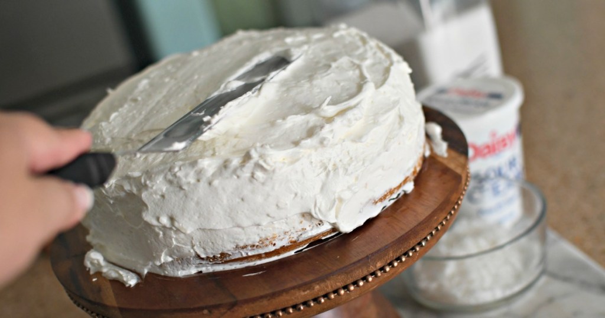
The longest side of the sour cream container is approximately 5.8 inches.
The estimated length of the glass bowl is 5.6 inches.
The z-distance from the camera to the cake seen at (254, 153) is 21.8 inches.
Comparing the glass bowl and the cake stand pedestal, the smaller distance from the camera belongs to the cake stand pedestal.
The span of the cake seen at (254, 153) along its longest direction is 9.2 inches.
